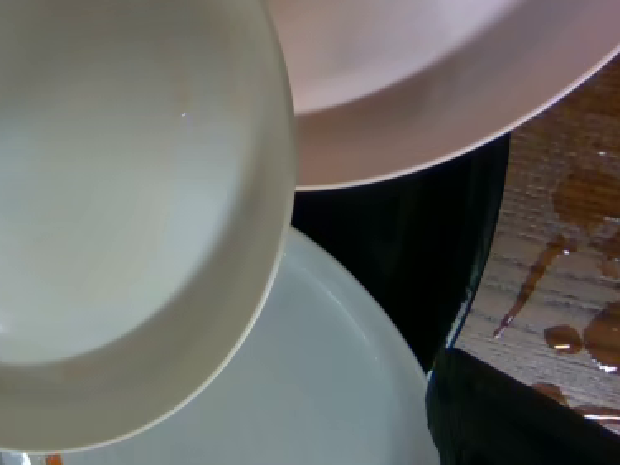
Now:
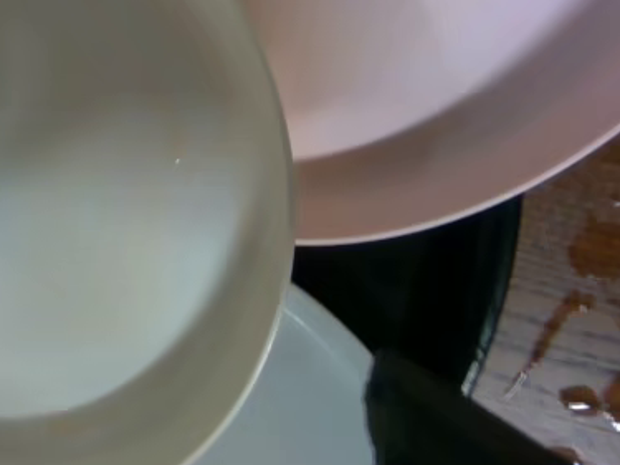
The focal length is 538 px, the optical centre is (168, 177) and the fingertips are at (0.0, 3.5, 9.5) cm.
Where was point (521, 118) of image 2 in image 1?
[509, 64]
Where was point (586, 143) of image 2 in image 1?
[573, 79]
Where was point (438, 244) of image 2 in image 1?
[433, 191]
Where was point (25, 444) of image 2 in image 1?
[35, 388]
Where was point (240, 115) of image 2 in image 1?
[246, 65]
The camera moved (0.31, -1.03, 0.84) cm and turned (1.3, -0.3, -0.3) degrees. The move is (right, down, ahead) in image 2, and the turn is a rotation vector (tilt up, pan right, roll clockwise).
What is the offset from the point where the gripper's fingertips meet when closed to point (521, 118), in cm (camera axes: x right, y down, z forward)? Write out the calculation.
Same point in image 1: (509, 64)
Lens distortion: small
Without the rotation = (509, 64) rotated by (-1.3, 0.3, 0.3) degrees = (512, 78)
Disparity in y = 78 - 118 = -40 px
Pixels from centre = 78 - 177 = -99 px
Depth = (focal length * move down - pixels from centre * move ahead) / disparity = (538 * (-1.03) - (-99) * 0.84) / (-40) = (-554.14 - (-83.16)) / (-40) = -470.98 / (-40) = 11.8 cm
Right of the camera = (x - centre x) * depth / focal length = (521 - 168) * 11.8 / 538 = 7.7 cm
Down from the camera = (y - centre y) * depth / focal length = (118 - 177) * 11.8 / 538 = -1.3 cm
Offset = (right, down, depth) - fingertips = (7.7, -1.3, 11.8) - (0.0, 3.5, 9.5) = (7.7, -4.8, 2.3) cm
Is that point where the fingertips would close? no
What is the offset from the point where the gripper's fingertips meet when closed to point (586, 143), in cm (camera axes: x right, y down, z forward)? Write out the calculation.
Same point in image 1: (573, 79)
Lens distortion: small
Without the rotation = (573, 79) rotated by (-1.3, 0.3, 0.3) degrees = (576, 93)
Disparity in y = 93 - 143 = -50 px
Pixels from centre = 93 - 177 = -84 px
Depth = (focal length * move down - pixels from centre * move ahead) / disparity = (538 * (-1.03) - (-84) * 0.84) / (-50) = (-554.14 - (-70.56)) / (-50) = -483.58 / (-50) = 9.7 cm
Right of the camera = (x - centre x) * depth / focal length = (586 - 168) * 9.7 / 538 = 7.5 cm
Down from the camera = (y - centre y) * depth / focal length = (143 - 177) * 9.7 / 538 = -0.6 cm
Offset = (right, down, depth) - fingertips = (7.5, -0.6, 9.7) - (0.0, 3.5, 9.5) = (7.5, -4.1, 0.2) cm
Is that point where the fingertips would close? no
